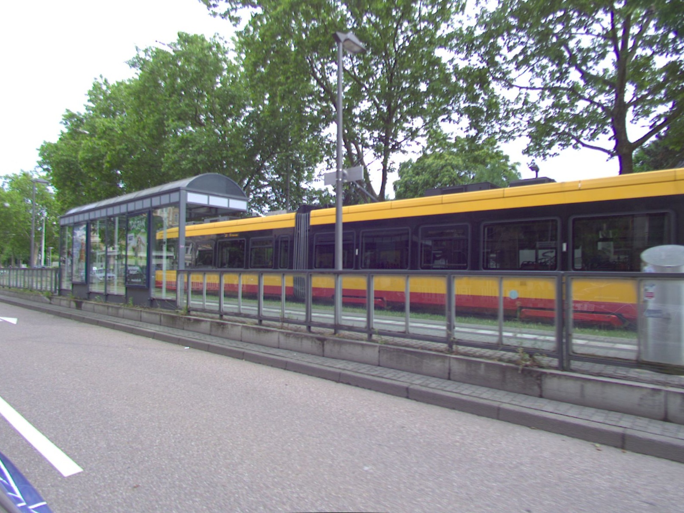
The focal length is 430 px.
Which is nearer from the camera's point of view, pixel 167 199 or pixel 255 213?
pixel 167 199

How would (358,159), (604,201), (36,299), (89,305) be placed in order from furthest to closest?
(36,299) > (89,305) > (604,201) > (358,159)

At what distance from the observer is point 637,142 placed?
56.8 feet

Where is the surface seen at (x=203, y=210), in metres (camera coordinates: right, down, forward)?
(-3.70, -1.20, 11.39)

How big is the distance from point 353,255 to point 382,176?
1051 cm

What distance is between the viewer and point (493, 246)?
11.4 metres

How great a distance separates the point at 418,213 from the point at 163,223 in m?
6.63

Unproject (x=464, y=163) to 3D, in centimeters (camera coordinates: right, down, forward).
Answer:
(1432, -1050, 4977)

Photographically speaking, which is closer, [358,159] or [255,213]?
[358,159]

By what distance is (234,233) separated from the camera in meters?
17.7

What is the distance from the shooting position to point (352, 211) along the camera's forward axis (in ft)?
44.5

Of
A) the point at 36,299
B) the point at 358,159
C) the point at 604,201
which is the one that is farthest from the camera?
the point at 36,299

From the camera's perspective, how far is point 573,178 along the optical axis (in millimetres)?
9425

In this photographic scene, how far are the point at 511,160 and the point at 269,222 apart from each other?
41.1 metres

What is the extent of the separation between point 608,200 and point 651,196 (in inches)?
28.8

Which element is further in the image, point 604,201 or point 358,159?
point 604,201

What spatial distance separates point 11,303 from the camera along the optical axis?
1606cm

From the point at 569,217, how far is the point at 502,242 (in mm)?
3171

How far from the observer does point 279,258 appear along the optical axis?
15710 mm

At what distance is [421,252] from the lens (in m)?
11.9

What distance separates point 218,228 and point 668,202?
614 inches

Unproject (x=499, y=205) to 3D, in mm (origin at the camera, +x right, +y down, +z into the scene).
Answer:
(3870, -1209, 10465)

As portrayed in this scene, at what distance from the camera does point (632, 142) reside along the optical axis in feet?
56.2
